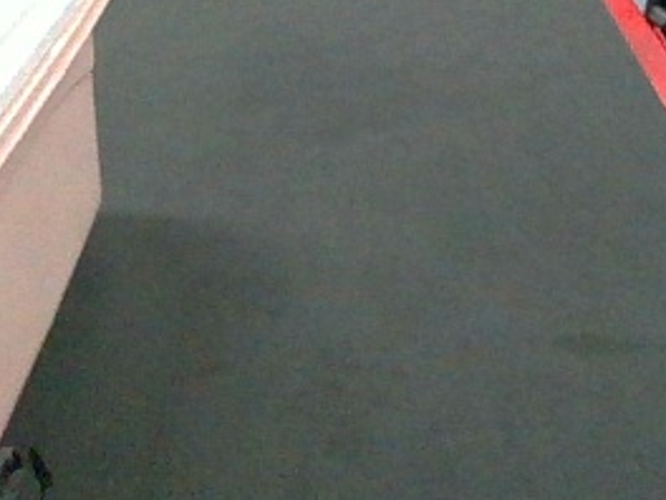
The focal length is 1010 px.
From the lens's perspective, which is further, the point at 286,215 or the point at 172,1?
the point at 172,1

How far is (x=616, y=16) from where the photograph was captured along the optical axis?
90.8cm

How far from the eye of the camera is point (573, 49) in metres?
0.837

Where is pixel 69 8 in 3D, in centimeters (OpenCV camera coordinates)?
(-11.3, -10.3, 43.3)

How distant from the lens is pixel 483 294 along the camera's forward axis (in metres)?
0.523

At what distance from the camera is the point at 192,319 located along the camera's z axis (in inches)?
19.69

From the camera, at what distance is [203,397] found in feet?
1.477

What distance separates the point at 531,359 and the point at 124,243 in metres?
0.234

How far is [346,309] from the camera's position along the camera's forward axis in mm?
510

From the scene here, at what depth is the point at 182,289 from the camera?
52.3 cm

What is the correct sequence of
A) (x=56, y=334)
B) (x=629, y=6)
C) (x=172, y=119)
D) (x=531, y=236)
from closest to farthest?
1. (x=56, y=334)
2. (x=531, y=236)
3. (x=172, y=119)
4. (x=629, y=6)

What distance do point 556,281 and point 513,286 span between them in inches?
0.96

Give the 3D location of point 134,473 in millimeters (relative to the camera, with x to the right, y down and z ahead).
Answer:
(-80, 91, 411)

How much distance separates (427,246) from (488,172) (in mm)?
104

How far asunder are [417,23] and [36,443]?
57.2 centimetres

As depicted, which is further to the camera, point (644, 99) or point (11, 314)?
point (644, 99)

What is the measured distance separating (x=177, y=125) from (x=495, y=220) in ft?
0.798

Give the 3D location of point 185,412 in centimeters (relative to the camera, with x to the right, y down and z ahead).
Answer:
(-6.5, 7.1, 44.2)

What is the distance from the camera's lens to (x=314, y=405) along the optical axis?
0.446 meters

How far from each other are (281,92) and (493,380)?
1.181 ft

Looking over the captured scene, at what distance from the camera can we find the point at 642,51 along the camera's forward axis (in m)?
0.833

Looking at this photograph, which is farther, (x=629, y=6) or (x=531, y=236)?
(x=629, y=6)

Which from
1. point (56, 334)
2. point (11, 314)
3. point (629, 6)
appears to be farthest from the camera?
point (629, 6)
